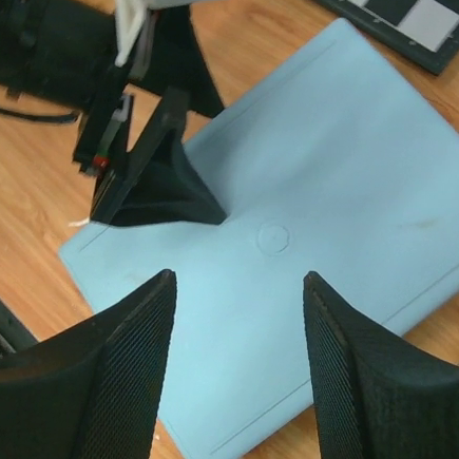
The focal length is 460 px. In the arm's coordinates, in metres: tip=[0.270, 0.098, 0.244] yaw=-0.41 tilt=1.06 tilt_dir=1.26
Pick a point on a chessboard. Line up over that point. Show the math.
Chessboard: at (420, 11)
Spot straight below the gripper: (286, 295)
Gap right in the picture ≈ 0.105 m
Gap up in the picture ≈ 0.230 m
Picture right, in the arm's axes = (cos(yaw), sin(yaw)) = (cos(-0.41), sin(-0.41)) = (0.917, -0.399)
Picture up, in the arm's axes = (-sin(yaw), cos(yaw)) = (0.399, 0.917)
Move = gap right × picture right + gap up × picture up = 0.105 × (0.917, -0.399) + 0.230 × (0.399, 0.917) = (0.188, 0.169) m
Target = tip + move = (0.270, 0.098) + (0.188, 0.169) = (0.458, 0.267) m
Length of the move = √(0.188² + 0.169²) = 0.253 m
Lined up already (within 0.02 m)? 0.253 ≥ 0.02, so no
